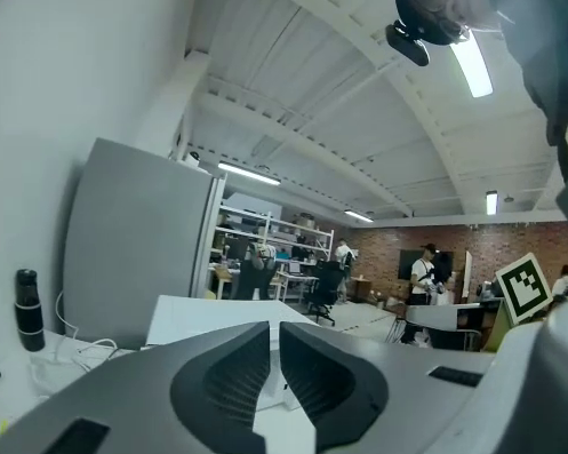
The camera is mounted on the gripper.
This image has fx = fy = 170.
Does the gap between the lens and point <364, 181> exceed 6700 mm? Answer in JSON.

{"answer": false}

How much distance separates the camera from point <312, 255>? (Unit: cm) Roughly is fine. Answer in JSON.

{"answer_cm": 462}

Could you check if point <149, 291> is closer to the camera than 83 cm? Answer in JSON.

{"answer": true}

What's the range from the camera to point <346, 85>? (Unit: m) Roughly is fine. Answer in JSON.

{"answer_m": 1.47}

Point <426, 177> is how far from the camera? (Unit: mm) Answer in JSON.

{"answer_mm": 2680}

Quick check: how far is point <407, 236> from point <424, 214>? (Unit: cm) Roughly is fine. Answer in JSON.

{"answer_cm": 92}

